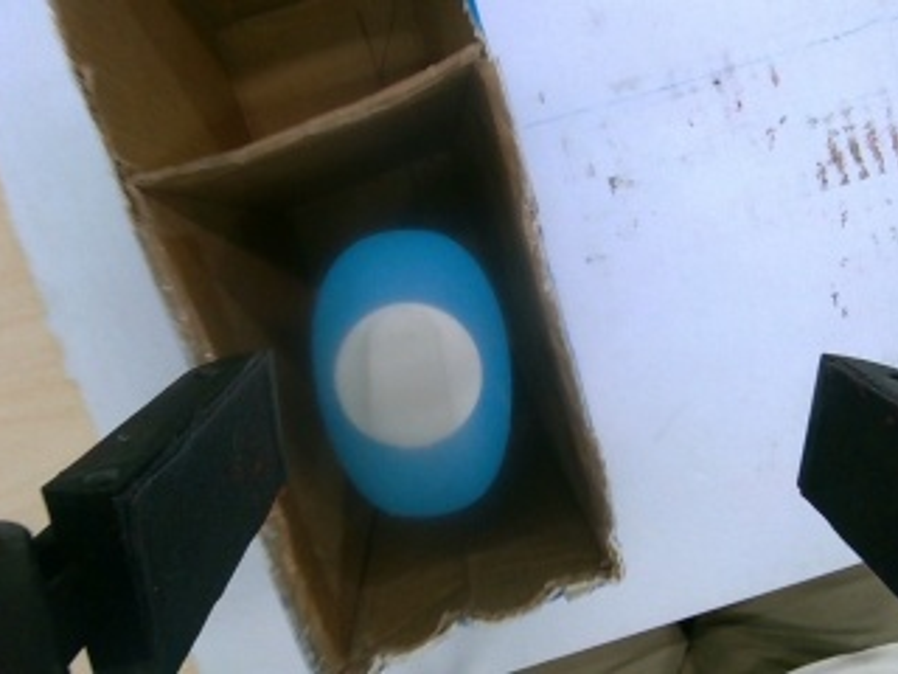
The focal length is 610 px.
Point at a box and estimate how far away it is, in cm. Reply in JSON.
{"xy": [251, 77], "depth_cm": 30.2}
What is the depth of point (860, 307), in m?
0.344
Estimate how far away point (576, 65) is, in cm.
31.6
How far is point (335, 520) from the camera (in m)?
0.223
